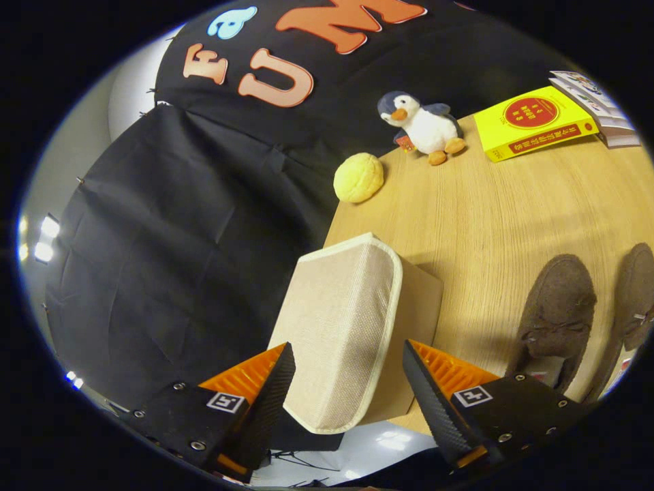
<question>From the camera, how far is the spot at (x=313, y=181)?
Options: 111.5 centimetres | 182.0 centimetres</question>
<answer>111.5 centimetres</answer>
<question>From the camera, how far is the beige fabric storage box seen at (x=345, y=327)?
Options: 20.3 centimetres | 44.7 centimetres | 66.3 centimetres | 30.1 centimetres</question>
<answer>20.3 centimetres</answer>
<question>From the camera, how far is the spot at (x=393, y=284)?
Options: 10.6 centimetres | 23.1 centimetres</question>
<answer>23.1 centimetres</answer>
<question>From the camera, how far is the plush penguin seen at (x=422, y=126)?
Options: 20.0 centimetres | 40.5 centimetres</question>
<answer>40.5 centimetres</answer>
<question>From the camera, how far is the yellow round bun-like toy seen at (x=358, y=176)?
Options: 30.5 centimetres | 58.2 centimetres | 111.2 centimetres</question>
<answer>58.2 centimetres</answer>
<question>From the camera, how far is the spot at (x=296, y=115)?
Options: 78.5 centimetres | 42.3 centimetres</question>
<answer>78.5 centimetres</answer>
